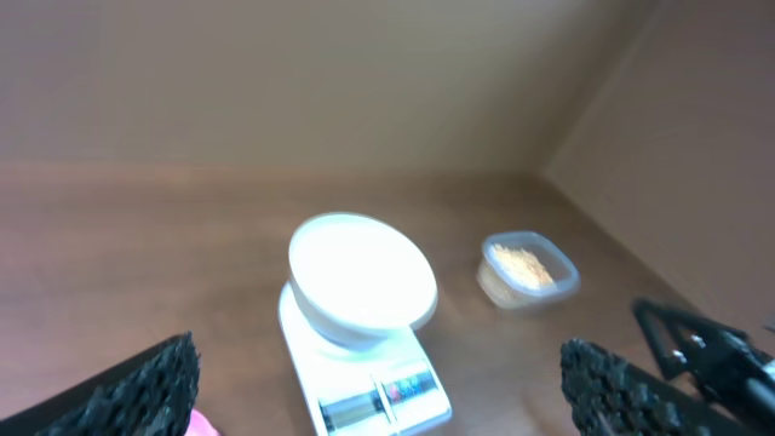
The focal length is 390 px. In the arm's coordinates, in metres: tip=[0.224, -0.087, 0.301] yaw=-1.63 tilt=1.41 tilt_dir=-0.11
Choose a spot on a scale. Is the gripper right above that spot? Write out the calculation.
Scale: pixel (375, 395)
Going straight down, the gripper lands: below the image
Gap right in the image ≈ 0.081 m
Gap up in the image ≈ 0.169 m
Image right, in the arm's axes = (cos(yaw), sin(yaw)) = (cos(-1.63), sin(-1.63)) = (-0.059, -0.998)
Image up, in the arm's axes = (-sin(yaw), cos(yaw)) = (0.998, -0.059)
Move = gap right * image right + gap up * image up = 0.081 * (-0.059, -0.998) + 0.169 * (0.998, -0.059) = (0.164, -0.091) m
Goal = tip + move = (0.224, -0.087) + (0.164, -0.091) = (0.388, -0.178) m
Length of the move = sqrt(0.164^2 + (-0.091)^2) = 0.188 m
Lined up (within 0.02 m)? 0.188 >= 0.02, so no
